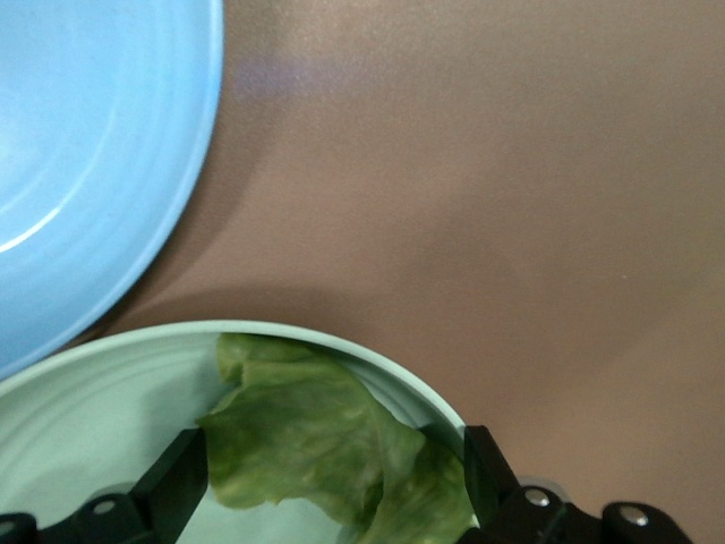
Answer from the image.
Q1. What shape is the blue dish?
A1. The blue dish looks round.

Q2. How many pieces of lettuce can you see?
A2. I can see one piece of lettuce.

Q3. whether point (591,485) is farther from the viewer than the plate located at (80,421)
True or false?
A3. true

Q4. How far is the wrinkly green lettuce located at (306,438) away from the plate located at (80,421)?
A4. 72 mm

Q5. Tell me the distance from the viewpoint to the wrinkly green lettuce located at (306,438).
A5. 136 mm

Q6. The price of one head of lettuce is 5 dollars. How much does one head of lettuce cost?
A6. 5 dollars

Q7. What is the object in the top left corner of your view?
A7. It is a blue plate.

